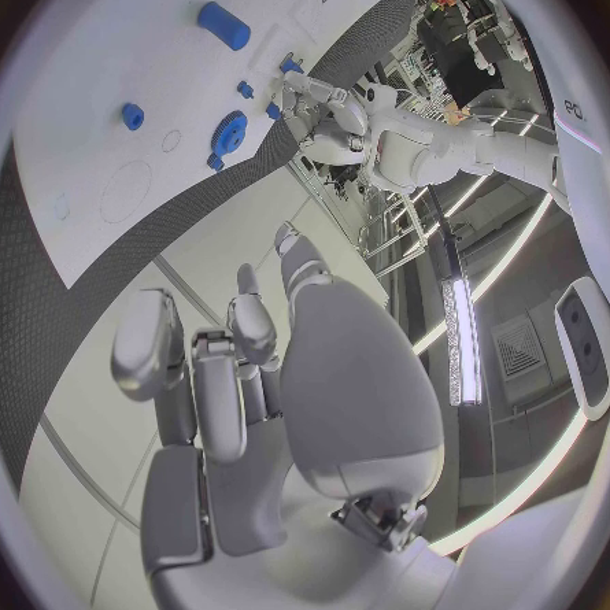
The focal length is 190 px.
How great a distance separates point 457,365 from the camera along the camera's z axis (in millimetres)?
506

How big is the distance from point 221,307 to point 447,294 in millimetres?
1127

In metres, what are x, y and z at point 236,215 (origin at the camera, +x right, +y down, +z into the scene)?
(-0.435, -0.457, 1.085)

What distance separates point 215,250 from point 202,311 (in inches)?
11.90

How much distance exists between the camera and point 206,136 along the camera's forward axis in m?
0.186

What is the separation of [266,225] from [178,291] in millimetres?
680

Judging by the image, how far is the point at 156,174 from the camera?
0.510 ft

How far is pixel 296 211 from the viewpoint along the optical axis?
4.631 feet

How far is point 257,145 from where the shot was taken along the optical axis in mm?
353

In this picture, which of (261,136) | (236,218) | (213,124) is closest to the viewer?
(213,124)

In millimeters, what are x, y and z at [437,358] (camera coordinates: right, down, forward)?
(1777, 565, 2074)

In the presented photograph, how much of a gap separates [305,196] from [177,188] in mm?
1396

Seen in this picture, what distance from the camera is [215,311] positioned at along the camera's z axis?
39.57 inches

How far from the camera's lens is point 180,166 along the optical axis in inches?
7.30

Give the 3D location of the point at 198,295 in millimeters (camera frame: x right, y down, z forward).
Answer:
(-595, -44, 931)

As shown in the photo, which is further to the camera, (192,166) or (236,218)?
(236,218)

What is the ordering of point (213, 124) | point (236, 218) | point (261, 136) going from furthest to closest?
point (236, 218) → point (261, 136) → point (213, 124)

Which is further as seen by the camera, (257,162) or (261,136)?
(257,162)

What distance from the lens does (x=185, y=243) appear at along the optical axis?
2.867ft

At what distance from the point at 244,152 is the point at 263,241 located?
91.8 centimetres

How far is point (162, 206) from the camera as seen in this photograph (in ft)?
0.704

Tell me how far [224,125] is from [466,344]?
80.5 cm
